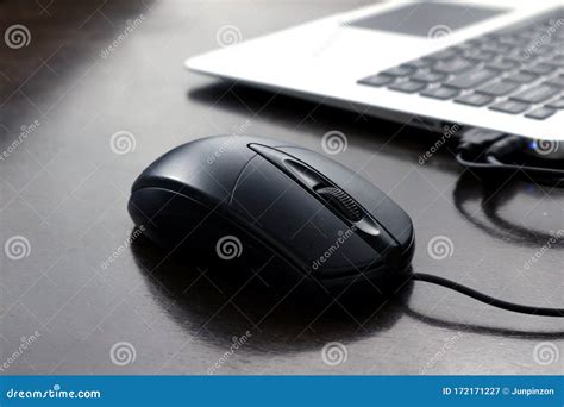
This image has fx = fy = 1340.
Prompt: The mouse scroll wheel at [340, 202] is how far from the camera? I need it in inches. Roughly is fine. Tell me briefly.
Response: Somewhere near 19in.

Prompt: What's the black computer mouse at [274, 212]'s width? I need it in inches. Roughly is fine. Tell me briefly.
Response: Around 2in, I'd say.

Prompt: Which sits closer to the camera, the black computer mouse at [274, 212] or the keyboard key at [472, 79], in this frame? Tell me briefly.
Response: That's the black computer mouse.

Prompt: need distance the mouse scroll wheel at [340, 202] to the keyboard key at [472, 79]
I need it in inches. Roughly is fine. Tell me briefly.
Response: Close to 7in.

